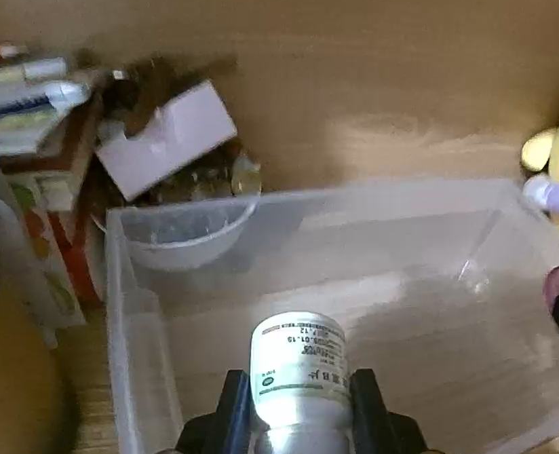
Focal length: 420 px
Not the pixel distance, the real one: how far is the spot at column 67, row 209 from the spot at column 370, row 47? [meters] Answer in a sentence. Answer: In the real scene, the spot at column 67, row 209 and the spot at column 370, row 47 are separated by 0.228 m, point to point.
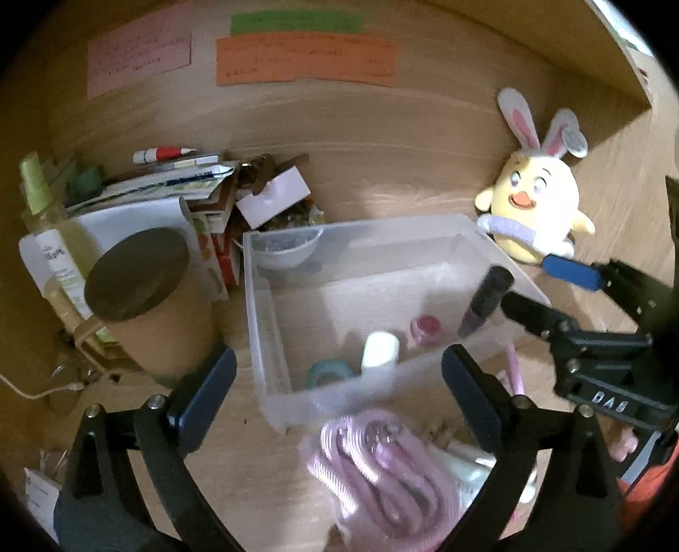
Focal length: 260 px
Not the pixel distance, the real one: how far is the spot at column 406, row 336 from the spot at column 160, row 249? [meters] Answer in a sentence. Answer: In the real scene, the spot at column 406, row 336 and the spot at column 160, row 249 are separated by 0.229 m, point to point.
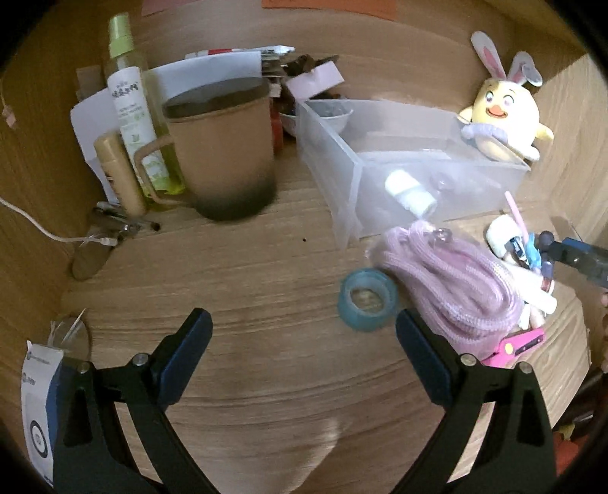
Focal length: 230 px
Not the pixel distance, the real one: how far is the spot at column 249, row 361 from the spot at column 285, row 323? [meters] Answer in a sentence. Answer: In the real scene, the spot at column 249, row 361 and the spot at column 285, row 323 are separated by 0.035 m, point to point.
